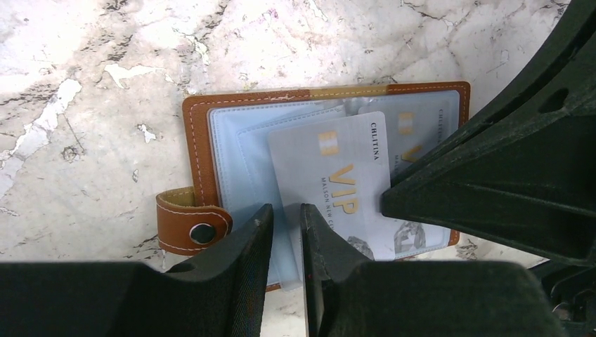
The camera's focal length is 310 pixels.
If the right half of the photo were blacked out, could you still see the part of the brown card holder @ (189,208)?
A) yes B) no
A
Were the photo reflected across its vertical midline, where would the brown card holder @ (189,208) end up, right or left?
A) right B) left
A
